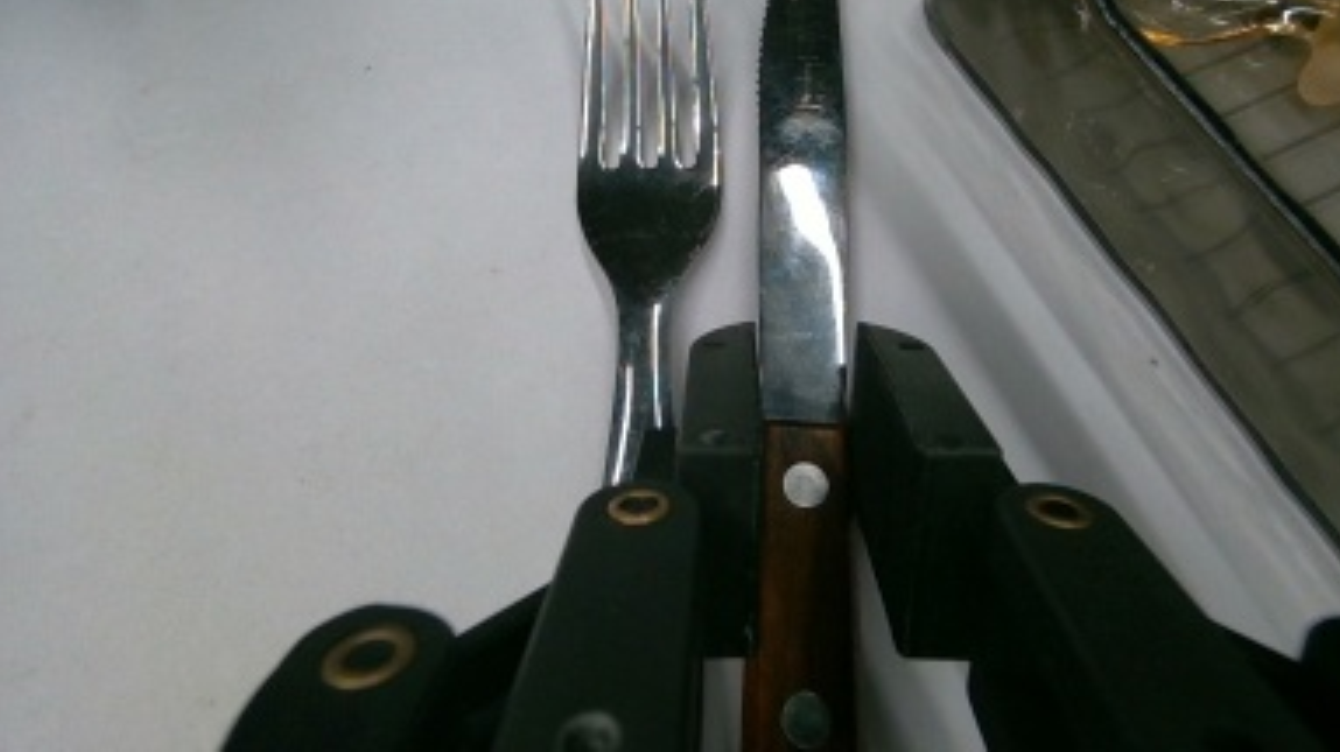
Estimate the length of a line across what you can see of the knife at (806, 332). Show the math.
Real span ≈ 1.0 cm
Opposite edges: (760, 332), (844, 332)
Apparent span = 844 - 760 = 84 px
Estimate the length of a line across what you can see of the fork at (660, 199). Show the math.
Real span ≈ 2.3 cm
Opposite edges: (579, 199), (718, 199)
Apparent span = 718 - 579 = 139 px
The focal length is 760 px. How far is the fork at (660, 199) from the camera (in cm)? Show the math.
Distance from the camera = focal length · real span / apparent span = 760 · 2.3 / 139 = 12.6 cm
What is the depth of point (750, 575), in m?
0.07
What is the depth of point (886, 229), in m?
0.12
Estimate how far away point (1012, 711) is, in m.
0.06
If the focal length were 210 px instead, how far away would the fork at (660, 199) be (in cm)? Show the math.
Distance from the camera = focal length · real span / apparent span = 210 · 2.3 / 139 = 3.5 cm
